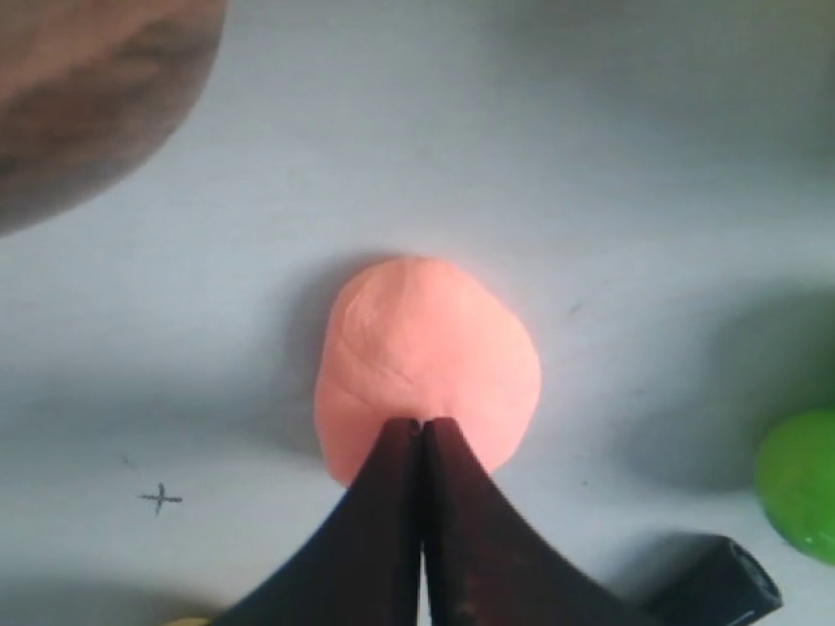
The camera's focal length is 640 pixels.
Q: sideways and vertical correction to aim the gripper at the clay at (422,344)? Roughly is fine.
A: 0cm to the left; 2cm up.
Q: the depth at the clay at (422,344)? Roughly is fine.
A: Approximately 13cm.
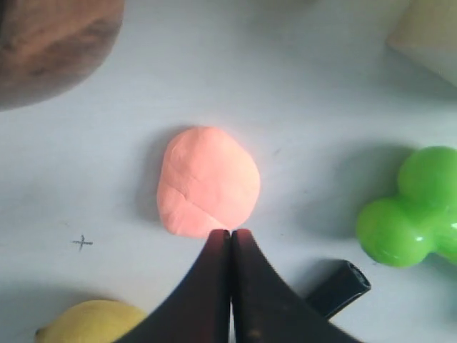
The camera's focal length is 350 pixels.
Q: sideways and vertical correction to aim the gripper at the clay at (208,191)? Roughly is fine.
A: 1cm to the left; 0cm up.
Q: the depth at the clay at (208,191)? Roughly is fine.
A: Approximately 16cm.
